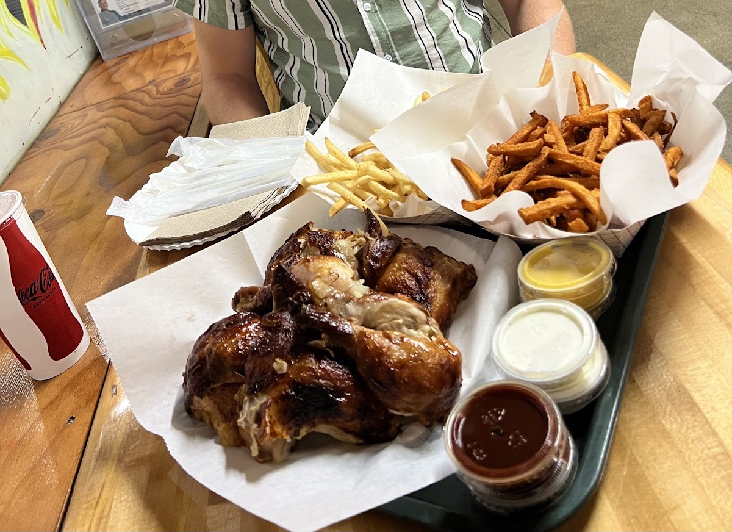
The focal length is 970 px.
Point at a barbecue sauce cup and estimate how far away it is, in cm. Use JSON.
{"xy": [511, 446], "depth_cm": 59.4}
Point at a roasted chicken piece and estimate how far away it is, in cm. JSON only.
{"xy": [278, 388], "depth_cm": 65.6}
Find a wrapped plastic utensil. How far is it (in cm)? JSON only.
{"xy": [211, 176], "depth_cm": 92.6}
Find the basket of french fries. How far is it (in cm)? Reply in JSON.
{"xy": [358, 157], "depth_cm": 85.8}
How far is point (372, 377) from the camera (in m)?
0.648
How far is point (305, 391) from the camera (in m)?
0.653
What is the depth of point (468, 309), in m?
0.729
